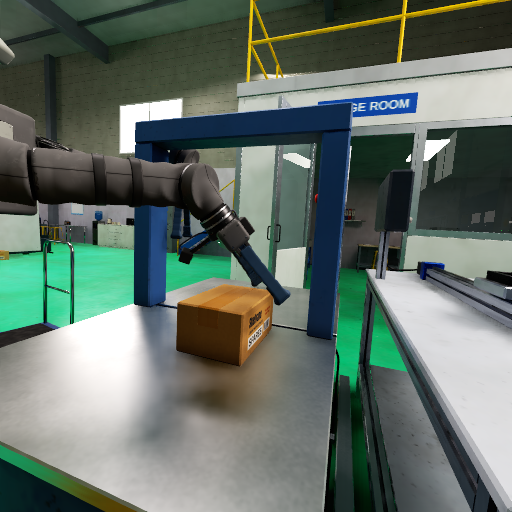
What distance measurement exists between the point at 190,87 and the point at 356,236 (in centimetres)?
748.8

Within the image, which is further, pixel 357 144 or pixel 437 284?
pixel 357 144

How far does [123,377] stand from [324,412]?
315 millimetres

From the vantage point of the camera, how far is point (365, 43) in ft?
23.699

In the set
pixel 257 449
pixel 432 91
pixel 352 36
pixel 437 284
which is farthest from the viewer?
pixel 352 36

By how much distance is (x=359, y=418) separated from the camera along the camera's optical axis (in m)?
1.477

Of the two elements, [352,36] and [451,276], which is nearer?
[451,276]

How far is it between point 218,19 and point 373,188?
23.944 feet

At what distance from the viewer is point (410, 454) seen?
3.150 ft

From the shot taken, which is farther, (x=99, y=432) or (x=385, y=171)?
(x=385, y=171)

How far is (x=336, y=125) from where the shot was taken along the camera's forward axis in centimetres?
56.8

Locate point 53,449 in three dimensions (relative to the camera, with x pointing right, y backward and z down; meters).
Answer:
(-0.219, -0.284, 0.209)

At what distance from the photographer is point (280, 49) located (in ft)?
26.108

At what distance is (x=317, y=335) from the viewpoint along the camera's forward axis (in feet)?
2.029

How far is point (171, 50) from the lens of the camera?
29.921 ft

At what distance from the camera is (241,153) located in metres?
3.315

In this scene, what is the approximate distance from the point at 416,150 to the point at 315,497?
3219mm

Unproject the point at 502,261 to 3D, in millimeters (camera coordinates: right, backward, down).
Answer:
(2403, -2555, 54)

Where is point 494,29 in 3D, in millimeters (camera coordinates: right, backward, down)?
(5759, -6329, -5469)

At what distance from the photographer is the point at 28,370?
426mm

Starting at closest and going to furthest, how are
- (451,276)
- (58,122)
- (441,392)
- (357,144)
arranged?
1. (441,392)
2. (451,276)
3. (357,144)
4. (58,122)

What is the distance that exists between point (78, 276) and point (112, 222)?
5.946 meters

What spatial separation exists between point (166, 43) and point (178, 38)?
496 mm
